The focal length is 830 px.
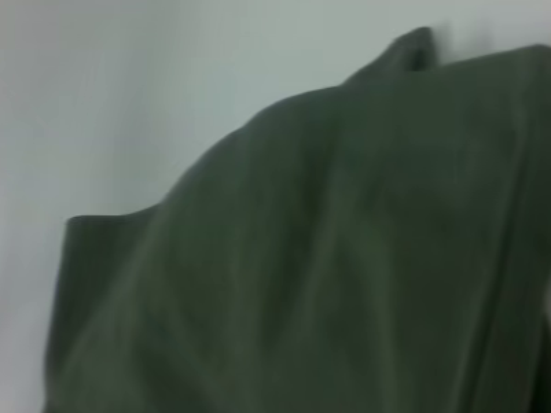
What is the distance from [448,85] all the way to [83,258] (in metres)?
0.206

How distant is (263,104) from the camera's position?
1.280ft

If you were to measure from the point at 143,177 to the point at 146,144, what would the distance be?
2.2 centimetres

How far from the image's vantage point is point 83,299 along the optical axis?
0.370 meters

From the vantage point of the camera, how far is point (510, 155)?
225mm

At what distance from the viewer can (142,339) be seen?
1.013 ft

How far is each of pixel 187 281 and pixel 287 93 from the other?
11.5 cm

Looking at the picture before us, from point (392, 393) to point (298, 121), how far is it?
0.324 feet

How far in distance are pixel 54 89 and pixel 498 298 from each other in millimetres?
527

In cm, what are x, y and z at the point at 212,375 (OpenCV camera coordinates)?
(-2.1, 5.6, 27.6)

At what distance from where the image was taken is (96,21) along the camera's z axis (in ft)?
2.068

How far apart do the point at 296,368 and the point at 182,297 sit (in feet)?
0.221

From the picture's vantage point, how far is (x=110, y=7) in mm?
615

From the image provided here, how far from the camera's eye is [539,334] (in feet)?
0.676

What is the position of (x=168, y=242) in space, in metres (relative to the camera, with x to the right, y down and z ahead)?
(-0.041, 0.014, 0.318)

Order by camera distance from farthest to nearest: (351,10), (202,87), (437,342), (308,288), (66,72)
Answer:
1. (66,72)
2. (202,87)
3. (351,10)
4. (308,288)
5. (437,342)

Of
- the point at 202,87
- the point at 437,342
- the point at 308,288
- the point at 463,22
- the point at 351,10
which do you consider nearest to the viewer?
the point at 437,342

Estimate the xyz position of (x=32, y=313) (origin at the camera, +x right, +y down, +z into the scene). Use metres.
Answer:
(-0.164, 0.073, 0.559)

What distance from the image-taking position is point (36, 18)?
779 millimetres

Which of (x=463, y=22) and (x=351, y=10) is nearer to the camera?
(x=463, y=22)

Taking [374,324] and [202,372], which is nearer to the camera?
[374,324]

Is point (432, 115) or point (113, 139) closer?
point (432, 115)

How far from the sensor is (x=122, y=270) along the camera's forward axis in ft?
1.158
